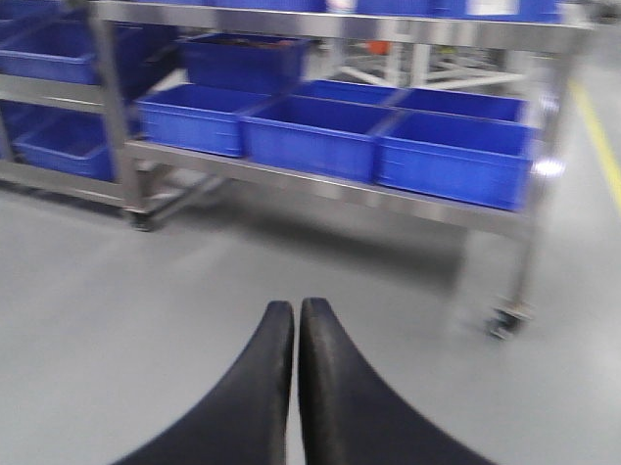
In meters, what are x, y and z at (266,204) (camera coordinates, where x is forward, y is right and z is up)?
(2.224, -0.200, 0.131)

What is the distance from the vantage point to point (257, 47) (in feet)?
5.97

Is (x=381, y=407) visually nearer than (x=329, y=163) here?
Yes

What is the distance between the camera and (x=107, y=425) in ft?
3.88

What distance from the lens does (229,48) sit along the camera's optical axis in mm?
1828

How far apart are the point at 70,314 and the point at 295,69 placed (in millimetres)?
1245

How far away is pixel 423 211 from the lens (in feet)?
4.52

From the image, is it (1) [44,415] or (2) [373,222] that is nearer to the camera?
(1) [44,415]

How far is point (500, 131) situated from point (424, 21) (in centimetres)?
54.1

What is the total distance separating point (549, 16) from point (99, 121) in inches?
69.05

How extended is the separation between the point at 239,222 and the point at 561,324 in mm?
1243

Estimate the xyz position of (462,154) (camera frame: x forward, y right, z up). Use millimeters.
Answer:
(1316, 411, 212)

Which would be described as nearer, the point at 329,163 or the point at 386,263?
the point at 329,163

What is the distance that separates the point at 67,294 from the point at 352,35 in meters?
1.22

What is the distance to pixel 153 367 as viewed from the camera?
4.418ft

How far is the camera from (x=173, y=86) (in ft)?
6.29

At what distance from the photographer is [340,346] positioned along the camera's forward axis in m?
0.10

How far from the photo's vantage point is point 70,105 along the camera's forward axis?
1.79 meters

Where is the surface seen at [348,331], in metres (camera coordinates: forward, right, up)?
(1.500, 0.115, -0.302)

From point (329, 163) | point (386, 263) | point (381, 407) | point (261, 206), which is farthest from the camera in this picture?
point (261, 206)

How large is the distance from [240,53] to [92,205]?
95.2cm

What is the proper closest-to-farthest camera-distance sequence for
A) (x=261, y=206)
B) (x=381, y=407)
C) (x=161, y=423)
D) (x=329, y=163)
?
(x=381, y=407)
(x=161, y=423)
(x=329, y=163)
(x=261, y=206)

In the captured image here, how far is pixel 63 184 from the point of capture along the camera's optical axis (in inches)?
79.17
